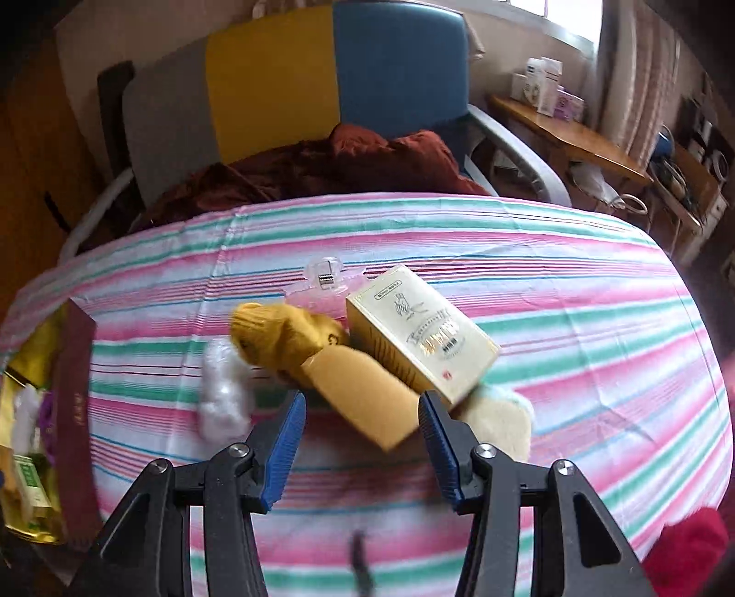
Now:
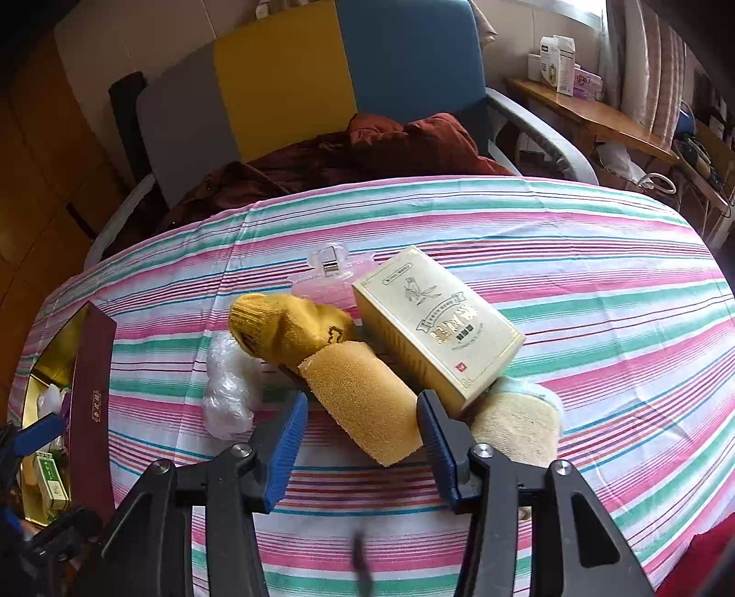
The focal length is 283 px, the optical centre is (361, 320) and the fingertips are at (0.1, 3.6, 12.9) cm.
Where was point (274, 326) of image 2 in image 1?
[277, 333]
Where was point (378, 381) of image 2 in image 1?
[379, 384]
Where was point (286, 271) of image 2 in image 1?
[273, 280]
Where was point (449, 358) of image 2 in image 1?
[436, 367]
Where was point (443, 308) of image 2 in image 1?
[430, 323]
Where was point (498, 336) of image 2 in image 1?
[478, 349]
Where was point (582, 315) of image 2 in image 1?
[550, 330]
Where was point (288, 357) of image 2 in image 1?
[287, 363]
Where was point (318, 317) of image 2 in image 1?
[316, 325]
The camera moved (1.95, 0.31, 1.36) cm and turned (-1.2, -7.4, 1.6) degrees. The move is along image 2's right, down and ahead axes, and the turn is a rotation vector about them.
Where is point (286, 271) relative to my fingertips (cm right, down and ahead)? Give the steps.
In image 1: (273, 280)
Lens distortion: small
Without the rotation = (273, 280) rotated by (1.2, 7.4, -1.6) degrees = (310, 277)
Shift in x = 310 - 286 = 24 px
Pixels from centre = 310 - 361 = -51 px
Depth = (focal length · move right - pixels from centre · move ahead) / shift = (283 · 1.95 - (-51) · 1.36) / 24 = (551.85 - (-69.36)) / 24 = 621.21 / 24 = 25.9 cm
Right of the camera ≈ -7.1 cm
Down from the camera ≈ -4.6 cm
From the fingertips = (right, down, depth) - fingertips = (-7.1, -4.6, 25.9) - (0.1, 3.6, 12.9) = (-7.2, -8.2, 13.0) cm
Would the fingertips close on that exact spot? no
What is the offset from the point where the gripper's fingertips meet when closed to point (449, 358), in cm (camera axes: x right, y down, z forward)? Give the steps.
In image 1: (436, 367)
Lens distortion: small
Without the rotation = (436, 367) rotated by (1.2, 7.4, -1.6) degrees = (478, 360)
Shift in x = 478 - 449 = 29 px
Pixels from centre = 478 - 361 = 117 px
Depth = (focal length · move right - pixels from centre · move ahead) / shift = (283 · 1.95 - 117 · 1.36) / 29 = (551.85 - 159.12) / 29 = 392.73 / 29 = 13.5 cm
Right of the camera ≈ 4.4 cm
Down from the camera ≈ 1.9 cm
From the fingertips = (right, down, depth) - fingertips = (4.4, 1.9, 13.5) - (0.1, 3.6, 12.9) = (4.3, -1.7, 0.6) cm
Would the fingertips close on that exact spot? maybe
